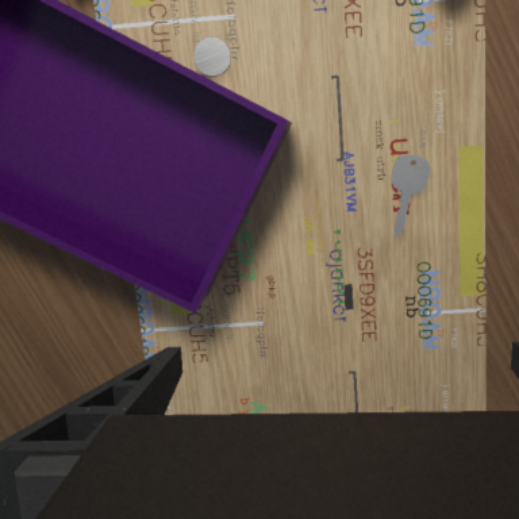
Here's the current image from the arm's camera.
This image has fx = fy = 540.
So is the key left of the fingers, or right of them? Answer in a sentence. The answer is right.
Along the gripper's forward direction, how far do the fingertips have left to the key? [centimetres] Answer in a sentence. The key is 22.3 cm ahead.
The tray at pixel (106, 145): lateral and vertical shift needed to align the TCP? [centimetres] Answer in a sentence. Correction is 15.5 cm left and 6.3 cm up.
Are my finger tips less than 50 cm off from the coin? Yep.
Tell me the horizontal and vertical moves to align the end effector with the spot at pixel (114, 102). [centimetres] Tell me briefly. Roughly 14.7 cm left and 9.2 cm up.
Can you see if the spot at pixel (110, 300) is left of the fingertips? Yep.
